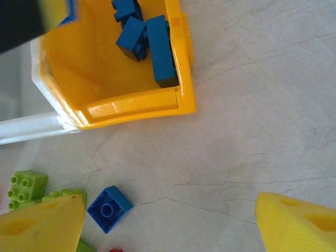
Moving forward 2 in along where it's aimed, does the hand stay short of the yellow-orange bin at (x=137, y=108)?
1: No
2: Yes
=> 2
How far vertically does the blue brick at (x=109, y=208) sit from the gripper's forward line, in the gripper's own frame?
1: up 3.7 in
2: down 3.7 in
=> 2
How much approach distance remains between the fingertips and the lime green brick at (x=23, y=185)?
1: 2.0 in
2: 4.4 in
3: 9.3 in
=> 2
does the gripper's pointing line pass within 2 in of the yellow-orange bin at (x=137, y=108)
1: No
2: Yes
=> 2
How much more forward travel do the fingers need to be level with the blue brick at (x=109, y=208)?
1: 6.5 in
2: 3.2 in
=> 2
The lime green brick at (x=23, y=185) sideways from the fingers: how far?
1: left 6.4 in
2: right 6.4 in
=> 1
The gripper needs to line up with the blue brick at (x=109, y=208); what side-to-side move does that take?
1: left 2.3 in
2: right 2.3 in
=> 1
